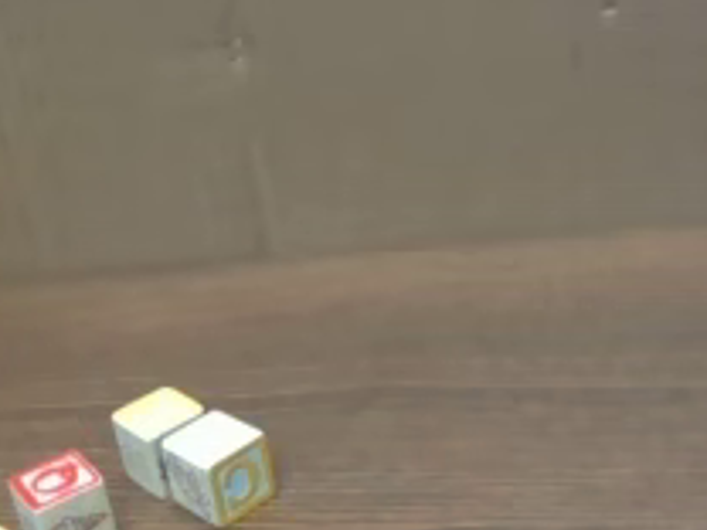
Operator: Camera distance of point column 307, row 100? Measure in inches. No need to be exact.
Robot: about 24 inches
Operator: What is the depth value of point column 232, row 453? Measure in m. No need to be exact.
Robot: about 0.42 metres
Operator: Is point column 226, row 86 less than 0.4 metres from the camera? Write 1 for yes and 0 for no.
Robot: 0
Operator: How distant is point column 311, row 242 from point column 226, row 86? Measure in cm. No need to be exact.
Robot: about 10 centimetres
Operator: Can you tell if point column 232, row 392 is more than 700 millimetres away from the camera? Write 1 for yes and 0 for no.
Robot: 0
